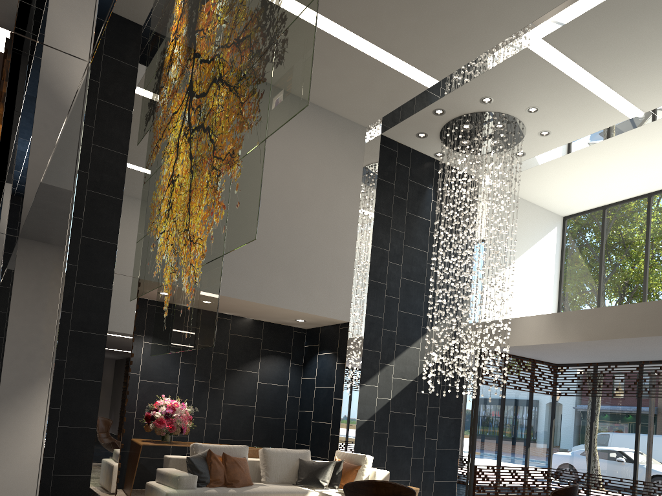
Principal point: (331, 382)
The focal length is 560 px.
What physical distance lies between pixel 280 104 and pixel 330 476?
4.70 meters

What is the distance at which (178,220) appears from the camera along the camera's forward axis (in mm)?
4277

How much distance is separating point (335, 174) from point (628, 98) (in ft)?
13.6

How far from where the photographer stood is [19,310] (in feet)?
7.78

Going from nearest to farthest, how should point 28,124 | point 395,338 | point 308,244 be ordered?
point 28,124 < point 308,244 < point 395,338

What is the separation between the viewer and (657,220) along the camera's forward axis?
1012 centimetres

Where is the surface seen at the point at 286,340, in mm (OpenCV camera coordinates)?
(-767, -702, 9513)

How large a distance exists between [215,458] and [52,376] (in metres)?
3.80

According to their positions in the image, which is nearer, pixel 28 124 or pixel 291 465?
pixel 28 124

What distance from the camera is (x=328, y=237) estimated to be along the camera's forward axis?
8454 mm

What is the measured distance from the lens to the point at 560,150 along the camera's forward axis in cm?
904

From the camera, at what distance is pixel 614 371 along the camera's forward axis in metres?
10.5

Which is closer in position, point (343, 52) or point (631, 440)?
point (343, 52)

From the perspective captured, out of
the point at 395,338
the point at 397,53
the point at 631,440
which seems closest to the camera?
the point at 397,53

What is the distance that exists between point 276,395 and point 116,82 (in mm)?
4973

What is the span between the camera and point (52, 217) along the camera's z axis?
96.2 inches

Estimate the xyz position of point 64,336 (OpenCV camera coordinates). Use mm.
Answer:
(-3067, -519, 6428)

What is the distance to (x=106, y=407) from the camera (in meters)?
6.67

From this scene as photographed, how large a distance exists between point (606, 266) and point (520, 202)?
81.8 inches

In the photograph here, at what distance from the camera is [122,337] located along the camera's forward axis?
6.78 metres

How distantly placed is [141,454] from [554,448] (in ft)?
26.2

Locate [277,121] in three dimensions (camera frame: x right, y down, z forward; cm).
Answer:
(-29, -139, 298)

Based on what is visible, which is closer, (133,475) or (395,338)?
(133,475)
